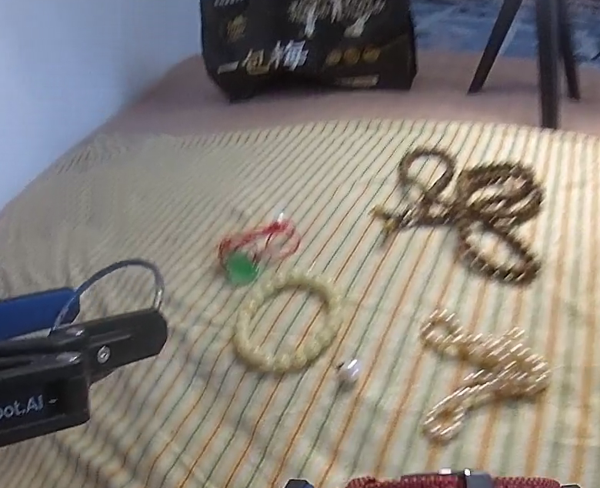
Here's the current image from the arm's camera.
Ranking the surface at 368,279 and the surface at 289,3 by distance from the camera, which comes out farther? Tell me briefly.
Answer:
Farther: the surface at 289,3
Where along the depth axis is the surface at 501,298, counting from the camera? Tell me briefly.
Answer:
The depth is 21.4 centimetres.
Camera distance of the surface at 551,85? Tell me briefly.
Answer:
Estimated at 35.6 centimetres.
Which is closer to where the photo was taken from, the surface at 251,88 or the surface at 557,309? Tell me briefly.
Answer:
The surface at 557,309 is closer to the camera.
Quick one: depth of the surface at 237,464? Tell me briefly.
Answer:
Roughly 17.8 centimetres from the viewpoint.
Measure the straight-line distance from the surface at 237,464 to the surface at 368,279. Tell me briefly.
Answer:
11.4 centimetres
